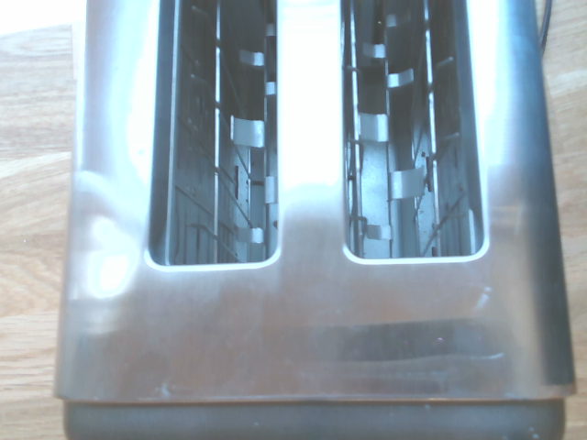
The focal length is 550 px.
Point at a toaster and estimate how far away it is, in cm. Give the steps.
Pixel: (304, 320)
Edges: (70, 219), (558, 219)
Apparent span = 558 − 70 = 488 px
Physical span ≈ 13.9 cm
Distance from the camera = focal length × physical span ÷ apparent span = 550 × 13.9 ÷ 488 = 15.7 cm
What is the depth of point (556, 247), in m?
0.152
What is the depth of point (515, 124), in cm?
15.6
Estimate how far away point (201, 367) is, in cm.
14.9
